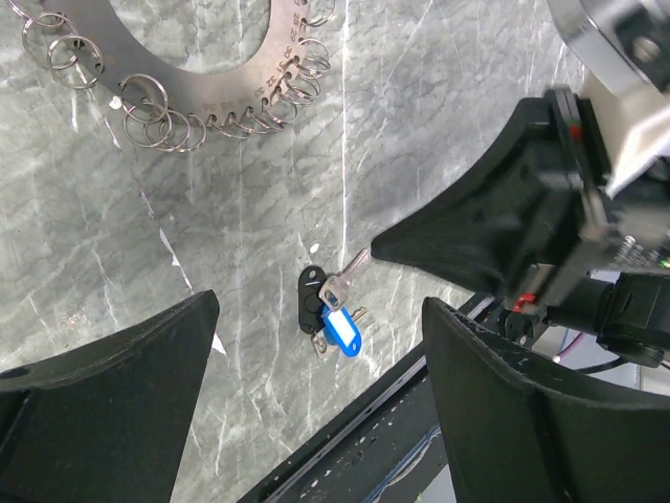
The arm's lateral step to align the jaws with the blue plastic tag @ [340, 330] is 10 millimeters to the right.
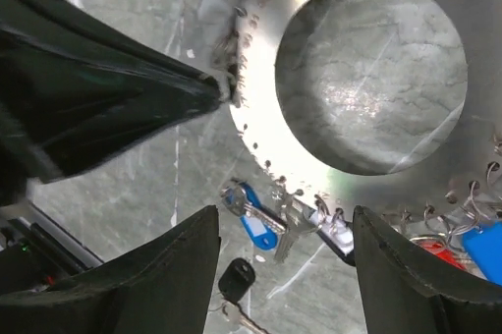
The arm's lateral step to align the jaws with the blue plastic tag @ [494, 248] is 92 millimeters to the right.
